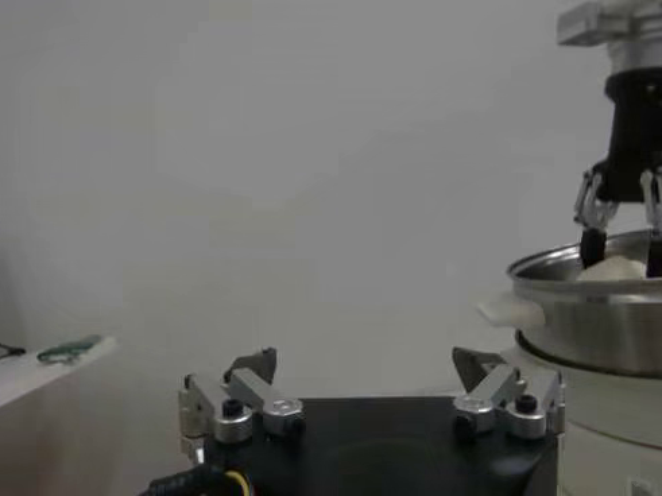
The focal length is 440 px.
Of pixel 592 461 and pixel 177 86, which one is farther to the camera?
pixel 177 86

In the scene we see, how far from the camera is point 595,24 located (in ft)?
1.177

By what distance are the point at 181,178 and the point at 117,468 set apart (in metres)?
0.526

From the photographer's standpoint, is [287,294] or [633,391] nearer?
[633,391]

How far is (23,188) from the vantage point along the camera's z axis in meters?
0.765

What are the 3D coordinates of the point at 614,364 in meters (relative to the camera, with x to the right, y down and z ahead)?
(0.209, 0.086, 0.318)

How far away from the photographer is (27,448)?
0.799 metres

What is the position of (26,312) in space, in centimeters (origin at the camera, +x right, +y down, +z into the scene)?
(-53.2, 11.2, 78.0)

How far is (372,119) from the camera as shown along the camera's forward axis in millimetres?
711

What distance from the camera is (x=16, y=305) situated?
78.0 centimetres

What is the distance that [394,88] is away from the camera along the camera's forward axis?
704 mm

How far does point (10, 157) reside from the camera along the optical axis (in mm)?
763

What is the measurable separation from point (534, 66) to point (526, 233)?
26.3cm

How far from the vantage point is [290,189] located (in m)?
0.729

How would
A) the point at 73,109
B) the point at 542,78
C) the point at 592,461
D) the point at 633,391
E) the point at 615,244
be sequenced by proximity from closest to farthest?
1. the point at 633,391
2. the point at 592,461
3. the point at 615,244
4. the point at 542,78
5. the point at 73,109

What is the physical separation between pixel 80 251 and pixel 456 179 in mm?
644

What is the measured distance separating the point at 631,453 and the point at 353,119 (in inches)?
22.24

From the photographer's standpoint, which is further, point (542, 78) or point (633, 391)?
point (542, 78)

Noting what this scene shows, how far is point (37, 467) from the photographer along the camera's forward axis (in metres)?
0.800

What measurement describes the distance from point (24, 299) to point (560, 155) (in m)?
0.935

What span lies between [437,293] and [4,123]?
78.3cm

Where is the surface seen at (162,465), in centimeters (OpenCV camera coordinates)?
(-29.8, 38.4, 78.2)

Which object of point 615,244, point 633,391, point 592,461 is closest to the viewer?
point 633,391
